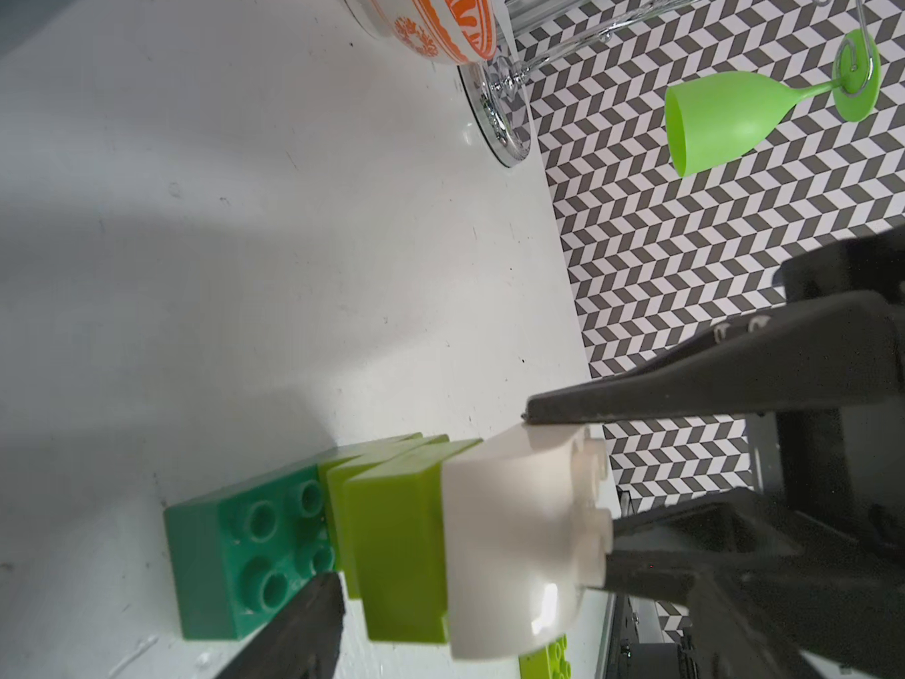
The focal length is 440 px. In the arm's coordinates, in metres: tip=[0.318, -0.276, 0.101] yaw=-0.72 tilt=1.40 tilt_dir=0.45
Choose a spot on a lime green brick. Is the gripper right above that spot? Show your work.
Lime green brick: pixel (543, 667)
Going straight down, the gripper lands at: (497, 581)
Offset right in the image ~ 0.215 m
Offset up in the image ~ -0.002 m
Image right, in the arm's axes = (cos(yaw), sin(yaw)) = (cos(-0.72), sin(-0.72)) = (0.752, -0.659)
Image up, in the arm's axes = (-sin(yaw), cos(yaw)) = (0.659, 0.752)
Move = offset right * image right + offset up * image up = 0.215 * (0.752, -0.659) + (-0.002) * (0.659, 0.752) = (0.160, -0.143) m
New position = tip + move = (0.318, -0.276) + (0.160, -0.143) = (0.478, -0.419) m
Distance to move = sqrt(0.160**2 + (-0.143)**2) = 0.215 m
Lined up (within 0.02 m)? 0.215 >= 0.02, so no
